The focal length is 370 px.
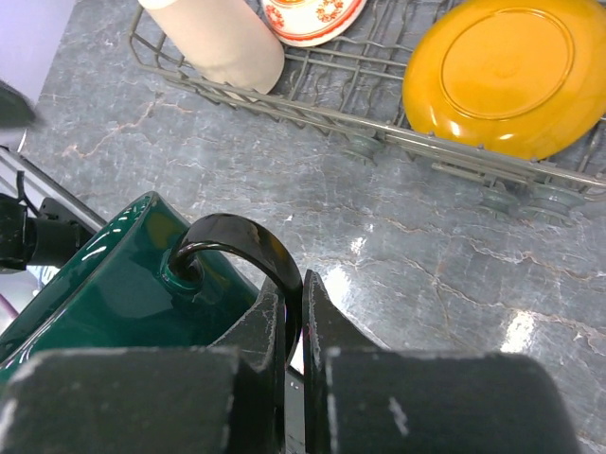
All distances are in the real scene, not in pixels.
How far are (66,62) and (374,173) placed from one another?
22.02 inches

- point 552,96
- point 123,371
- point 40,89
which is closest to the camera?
point 123,371

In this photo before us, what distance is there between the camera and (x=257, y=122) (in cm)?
40.8

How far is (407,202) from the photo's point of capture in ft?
1.06

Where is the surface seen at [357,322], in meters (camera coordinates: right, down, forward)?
(0.050, 0.085, 0.332)

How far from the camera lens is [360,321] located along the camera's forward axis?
33.1 centimetres

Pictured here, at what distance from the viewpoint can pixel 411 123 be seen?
0.31 meters

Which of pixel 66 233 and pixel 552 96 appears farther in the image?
pixel 66 233

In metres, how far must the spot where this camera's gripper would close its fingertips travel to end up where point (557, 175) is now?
0.15

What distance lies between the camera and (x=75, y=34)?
595 mm

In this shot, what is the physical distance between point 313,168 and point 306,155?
0.67 inches

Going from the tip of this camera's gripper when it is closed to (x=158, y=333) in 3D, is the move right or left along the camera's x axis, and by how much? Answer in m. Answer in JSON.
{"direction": "left", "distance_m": 0.044}

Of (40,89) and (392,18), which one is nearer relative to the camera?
(392,18)

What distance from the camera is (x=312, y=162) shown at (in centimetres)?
37.1

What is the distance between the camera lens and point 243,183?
1.334 feet

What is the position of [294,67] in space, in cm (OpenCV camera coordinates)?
(-0.8, -17.0, 39.0)

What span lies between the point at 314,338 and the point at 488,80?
0.27 meters

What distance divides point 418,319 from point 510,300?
0.236 feet

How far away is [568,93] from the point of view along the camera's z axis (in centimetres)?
25.3

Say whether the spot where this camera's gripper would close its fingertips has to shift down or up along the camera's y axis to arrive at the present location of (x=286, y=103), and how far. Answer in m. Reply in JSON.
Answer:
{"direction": "up", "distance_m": 0.114}

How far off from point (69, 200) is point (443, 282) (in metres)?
0.53

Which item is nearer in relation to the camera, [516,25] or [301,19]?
[516,25]

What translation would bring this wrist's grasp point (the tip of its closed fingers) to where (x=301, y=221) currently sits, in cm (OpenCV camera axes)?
(0.2, -2.7, 22.0)

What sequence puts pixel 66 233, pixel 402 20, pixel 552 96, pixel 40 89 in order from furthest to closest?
1. pixel 40 89
2. pixel 66 233
3. pixel 402 20
4. pixel 552 96

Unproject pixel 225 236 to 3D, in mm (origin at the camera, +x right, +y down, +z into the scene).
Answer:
(-22, 3, 106)

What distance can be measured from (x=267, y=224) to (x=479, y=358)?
35.6 cm

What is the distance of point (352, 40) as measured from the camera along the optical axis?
355 mm
